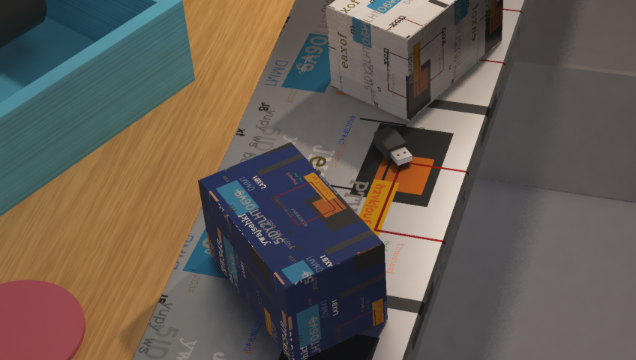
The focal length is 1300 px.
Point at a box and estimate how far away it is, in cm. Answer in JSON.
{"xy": [295, 251], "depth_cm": 77.4}
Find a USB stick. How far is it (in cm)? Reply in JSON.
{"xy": [392, 145], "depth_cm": 93.3}
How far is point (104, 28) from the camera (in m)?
1.046
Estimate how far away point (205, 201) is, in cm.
83.4
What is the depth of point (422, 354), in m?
1.859
